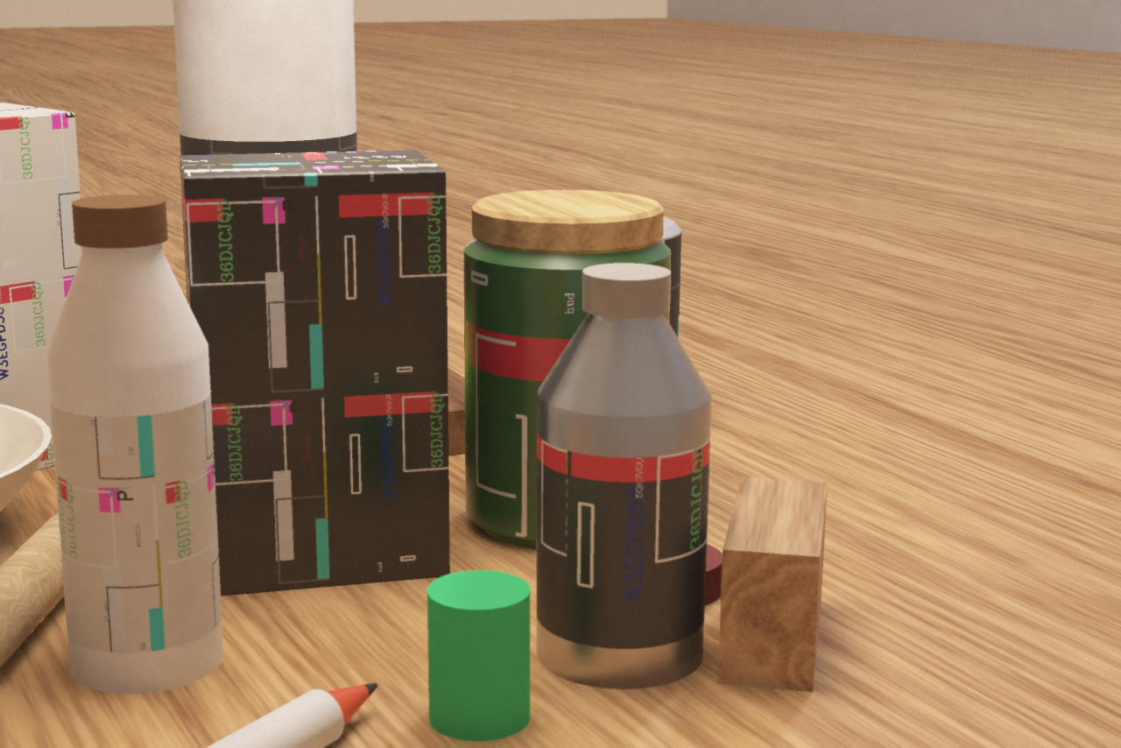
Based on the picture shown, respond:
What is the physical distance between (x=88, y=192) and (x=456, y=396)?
0.957 m

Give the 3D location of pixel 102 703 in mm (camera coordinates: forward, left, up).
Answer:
(543, 153, -111)

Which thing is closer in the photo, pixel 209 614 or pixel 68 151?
pixel 209 614

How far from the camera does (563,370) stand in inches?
21.61

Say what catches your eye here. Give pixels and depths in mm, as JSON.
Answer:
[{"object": "box", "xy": [323, 363], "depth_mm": 620}, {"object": "bottle", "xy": [623, 491], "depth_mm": 539}]

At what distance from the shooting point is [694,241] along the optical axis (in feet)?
4.625

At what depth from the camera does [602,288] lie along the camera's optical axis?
540 millimetres

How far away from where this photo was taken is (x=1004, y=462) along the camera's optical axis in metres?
0.808

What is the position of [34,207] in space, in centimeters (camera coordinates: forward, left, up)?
(75.6, 24.5, 7.8)

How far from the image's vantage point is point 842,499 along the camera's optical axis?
75.1 cm

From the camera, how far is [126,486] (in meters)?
0.532

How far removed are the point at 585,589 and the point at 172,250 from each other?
2.882 ft

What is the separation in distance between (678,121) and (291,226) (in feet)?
5.999

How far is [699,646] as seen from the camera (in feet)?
1.879

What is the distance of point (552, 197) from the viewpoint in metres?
0.700

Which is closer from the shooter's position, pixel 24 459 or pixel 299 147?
pixel 24 459

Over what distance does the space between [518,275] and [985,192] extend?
3.819ft

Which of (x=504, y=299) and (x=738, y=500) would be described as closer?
(x=738, y=500)
